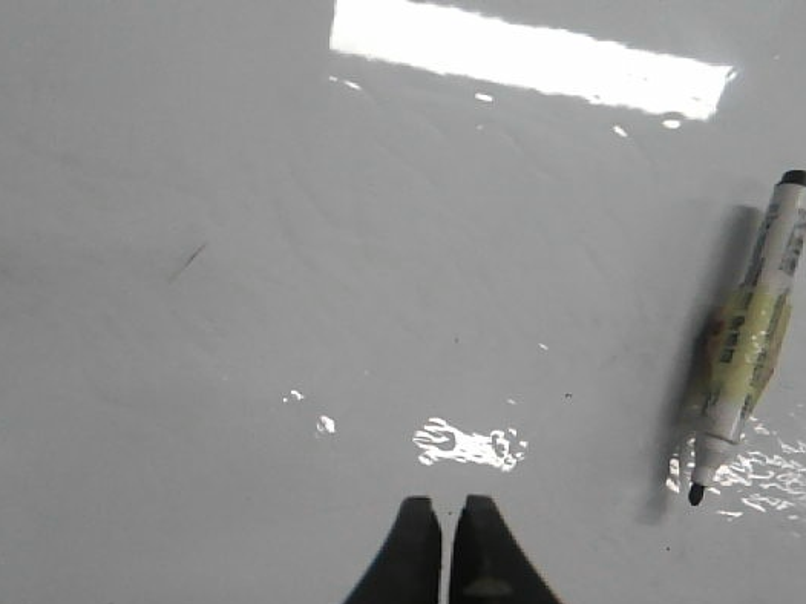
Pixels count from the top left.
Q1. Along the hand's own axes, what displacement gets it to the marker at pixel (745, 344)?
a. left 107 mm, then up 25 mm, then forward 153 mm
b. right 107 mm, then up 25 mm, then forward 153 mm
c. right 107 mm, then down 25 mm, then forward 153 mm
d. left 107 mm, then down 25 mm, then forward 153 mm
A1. c

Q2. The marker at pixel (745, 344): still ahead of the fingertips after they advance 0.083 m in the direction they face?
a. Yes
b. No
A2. a

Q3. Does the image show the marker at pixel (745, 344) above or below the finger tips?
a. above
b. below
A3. a

